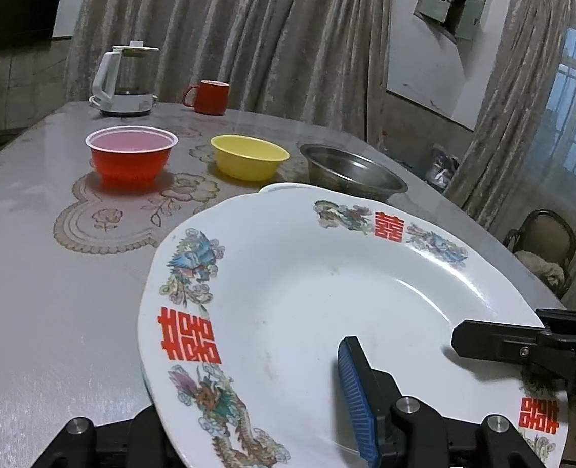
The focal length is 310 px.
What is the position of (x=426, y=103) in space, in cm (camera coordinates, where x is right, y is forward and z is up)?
(127.4, 252.0, 123.4)

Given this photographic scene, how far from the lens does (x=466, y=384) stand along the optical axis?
0.403 ft

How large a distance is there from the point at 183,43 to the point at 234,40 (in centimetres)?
31.2

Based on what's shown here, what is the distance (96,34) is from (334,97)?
5.168 ft

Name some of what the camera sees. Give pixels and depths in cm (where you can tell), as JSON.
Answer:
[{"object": "large dragon-patterned plate", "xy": [314, 295], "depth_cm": 15.5}, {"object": "table", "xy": [10, 290]}]

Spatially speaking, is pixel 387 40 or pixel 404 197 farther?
pixel 387 40

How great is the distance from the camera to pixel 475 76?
7.714 feet

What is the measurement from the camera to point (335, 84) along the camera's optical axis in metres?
1.878

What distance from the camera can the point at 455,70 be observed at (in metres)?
2.393

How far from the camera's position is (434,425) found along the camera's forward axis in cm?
6.3

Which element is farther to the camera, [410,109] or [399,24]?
[410,109]

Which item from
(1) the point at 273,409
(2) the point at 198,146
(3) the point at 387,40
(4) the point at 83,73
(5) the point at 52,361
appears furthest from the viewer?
(3) the point at 387,40

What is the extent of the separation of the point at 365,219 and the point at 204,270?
0.111 meters

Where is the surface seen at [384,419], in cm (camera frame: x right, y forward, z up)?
(2.6, 7.0, -4.9)

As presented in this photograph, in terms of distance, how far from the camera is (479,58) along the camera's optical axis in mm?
2232

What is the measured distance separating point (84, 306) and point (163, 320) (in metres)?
0.138

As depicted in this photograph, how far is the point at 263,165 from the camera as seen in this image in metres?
0.414

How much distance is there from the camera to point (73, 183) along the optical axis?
0.315 meters
